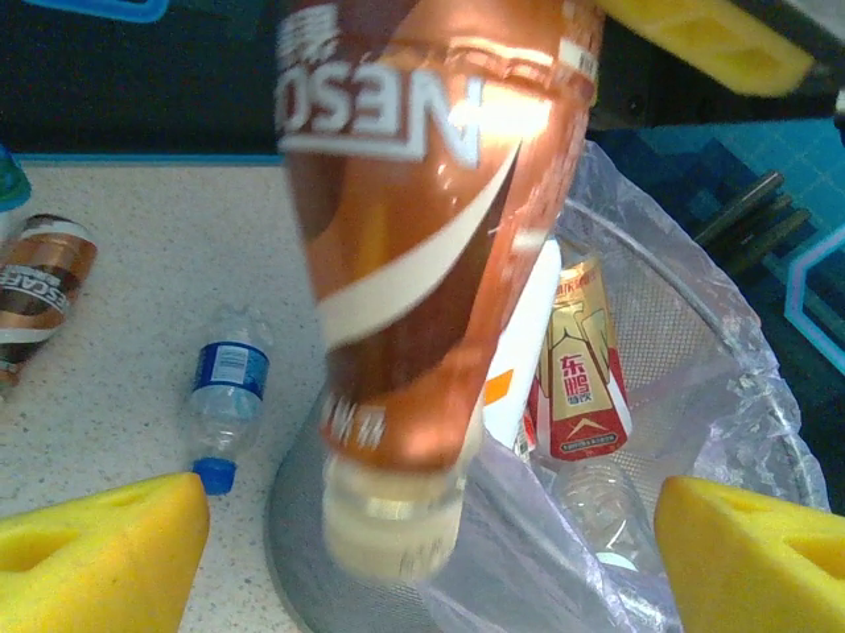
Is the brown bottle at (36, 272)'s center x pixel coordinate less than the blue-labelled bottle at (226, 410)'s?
Yes
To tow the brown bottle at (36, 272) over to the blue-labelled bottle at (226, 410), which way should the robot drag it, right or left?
Right
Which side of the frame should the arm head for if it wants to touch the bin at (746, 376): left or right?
Right
